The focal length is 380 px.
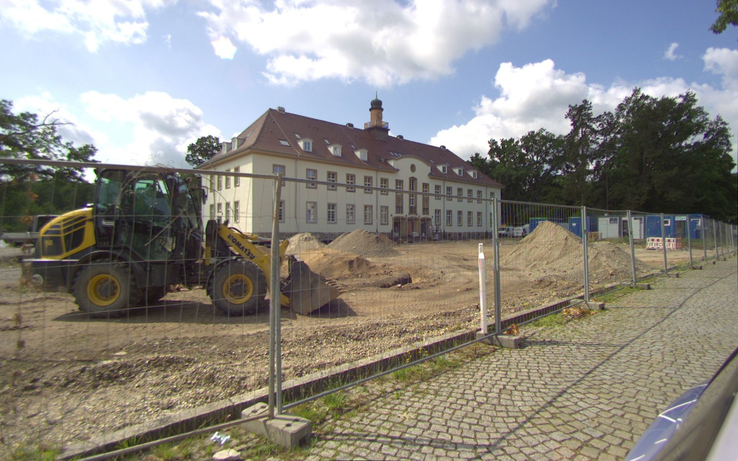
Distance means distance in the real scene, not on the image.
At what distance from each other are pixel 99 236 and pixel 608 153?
77784 mm

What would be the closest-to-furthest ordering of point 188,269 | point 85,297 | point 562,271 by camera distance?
point 85,297 < point 188,269 < point 562,271

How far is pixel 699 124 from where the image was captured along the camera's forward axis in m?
58.7

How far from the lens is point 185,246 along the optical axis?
675 cm

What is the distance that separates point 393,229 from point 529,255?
34.9m

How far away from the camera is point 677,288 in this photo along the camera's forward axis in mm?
9455

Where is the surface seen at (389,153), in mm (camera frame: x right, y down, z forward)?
(3849, -10458, 57121)

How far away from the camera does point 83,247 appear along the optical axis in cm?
657

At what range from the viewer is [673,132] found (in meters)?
55.3

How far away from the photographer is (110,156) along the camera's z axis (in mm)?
2415

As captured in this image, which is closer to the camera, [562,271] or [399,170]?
[562,271]

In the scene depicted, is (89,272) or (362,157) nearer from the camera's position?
(89,272)

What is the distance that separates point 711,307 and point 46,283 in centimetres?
1179

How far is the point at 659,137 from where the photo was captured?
6096 centimetres

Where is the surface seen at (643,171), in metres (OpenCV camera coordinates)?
(44.11, -8.31, 60.24)

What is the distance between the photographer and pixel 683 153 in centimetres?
6057

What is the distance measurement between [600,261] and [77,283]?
16.1 meters

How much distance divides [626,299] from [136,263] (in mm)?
9623

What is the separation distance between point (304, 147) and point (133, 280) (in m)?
40.0

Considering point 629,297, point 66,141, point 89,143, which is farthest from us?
point 66,141

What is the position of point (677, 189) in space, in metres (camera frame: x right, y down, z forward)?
(44.88, -5.03, 54.55)

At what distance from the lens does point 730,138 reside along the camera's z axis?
5859 cm
